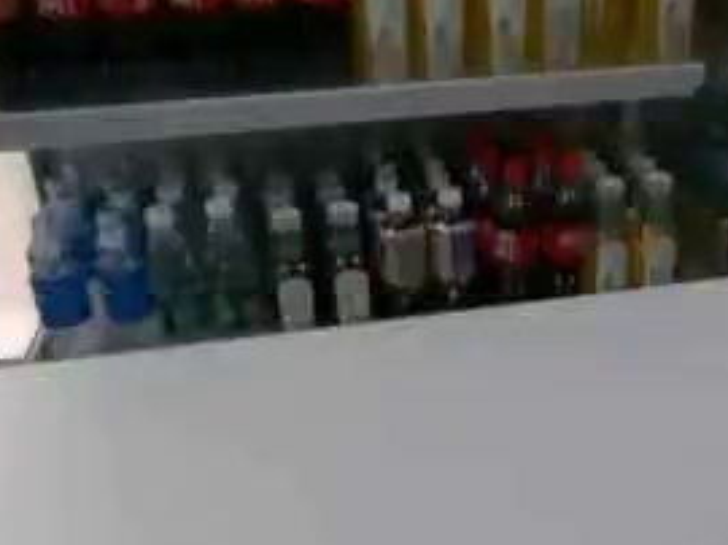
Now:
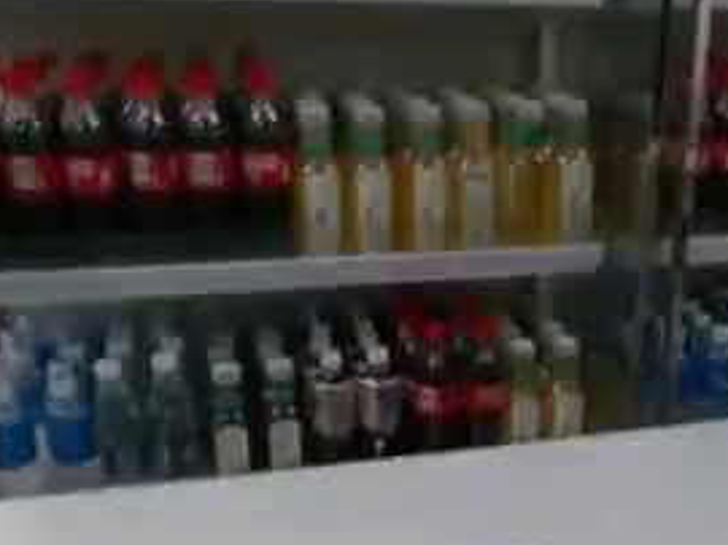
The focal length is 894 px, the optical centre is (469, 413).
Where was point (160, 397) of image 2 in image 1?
[216, 248]
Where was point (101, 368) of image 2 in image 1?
[152, 216]
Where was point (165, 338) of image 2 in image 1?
[219, 182]
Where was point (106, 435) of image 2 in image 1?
[162, 290]
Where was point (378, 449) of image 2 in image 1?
[452, 301]
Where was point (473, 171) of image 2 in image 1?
out of view
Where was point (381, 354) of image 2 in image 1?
[453, 196]
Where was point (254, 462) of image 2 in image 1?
[320, 317]
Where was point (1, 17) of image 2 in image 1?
out of view
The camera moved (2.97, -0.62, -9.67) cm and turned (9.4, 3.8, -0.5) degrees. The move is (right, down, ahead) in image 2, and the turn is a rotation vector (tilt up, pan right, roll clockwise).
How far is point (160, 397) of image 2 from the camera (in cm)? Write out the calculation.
In image 1: (216, 248)
Lens distortion: small
Without the rotation = (216, 248) rotated by (-9.4, -3.8, 0.5) degrees = (156, 392)
Disparity in y = 392 - 397 = -5 px, too small to triangulate
Estimated depth ≈ 120.4 cm
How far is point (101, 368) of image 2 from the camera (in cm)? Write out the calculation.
In image 1: (152, 216)
Lens distortion: small
Without the rotation = (152, 216) rotated by (-9.4, -3.8, 0.5) degrees = (93, 360)
Disparity in x = 93 - 101 = -8 px, too small to triangulate
Estimated depth ≈ 117.6 cm
